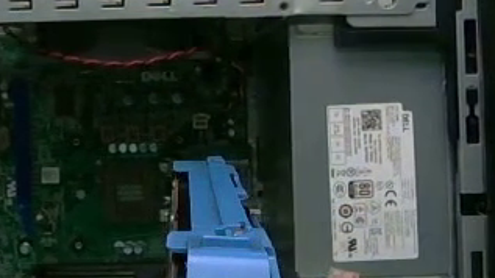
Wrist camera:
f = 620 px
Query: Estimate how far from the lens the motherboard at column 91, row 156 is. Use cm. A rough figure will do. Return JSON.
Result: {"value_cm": 45}
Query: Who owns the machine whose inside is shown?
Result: The photo can't show who owns it.
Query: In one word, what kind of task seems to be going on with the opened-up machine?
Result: Disassembly
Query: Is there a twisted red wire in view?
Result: Yes, there is.
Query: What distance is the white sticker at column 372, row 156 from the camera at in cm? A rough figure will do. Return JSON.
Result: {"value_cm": 31}
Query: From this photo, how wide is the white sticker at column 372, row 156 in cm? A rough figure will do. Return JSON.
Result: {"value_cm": 4}
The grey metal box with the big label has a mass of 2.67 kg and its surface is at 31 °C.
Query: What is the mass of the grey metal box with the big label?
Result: 2.67 kg
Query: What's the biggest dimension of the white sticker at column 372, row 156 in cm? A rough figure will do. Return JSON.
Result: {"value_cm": 8}
